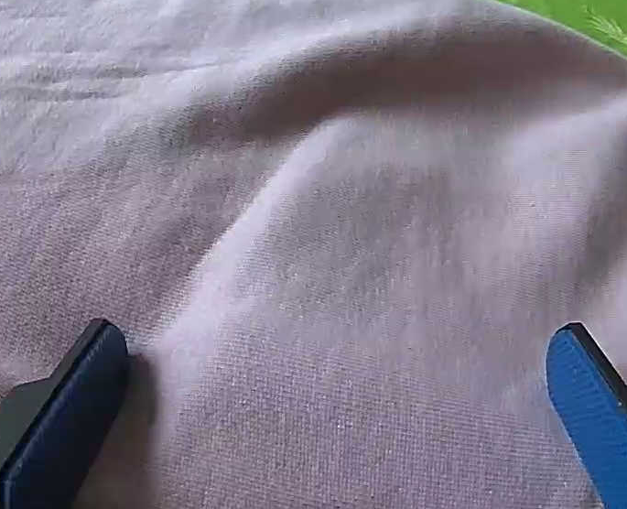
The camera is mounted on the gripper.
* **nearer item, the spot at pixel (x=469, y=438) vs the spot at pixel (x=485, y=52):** The spot at pixel (x=469, y=438).
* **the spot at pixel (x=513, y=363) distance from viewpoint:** 13.3 centimetres.
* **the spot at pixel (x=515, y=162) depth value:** 17.6 centimetres.
